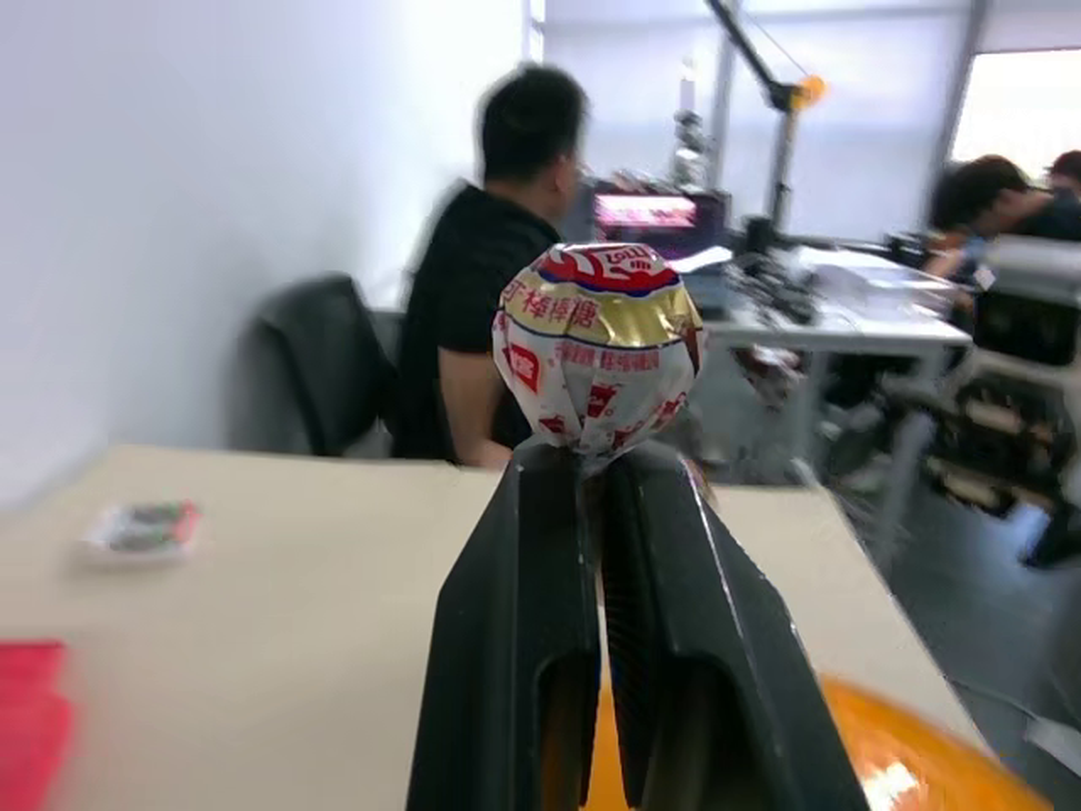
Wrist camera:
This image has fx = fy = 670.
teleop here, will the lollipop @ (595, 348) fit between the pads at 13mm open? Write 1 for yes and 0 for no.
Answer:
0
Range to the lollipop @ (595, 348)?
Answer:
3.1in
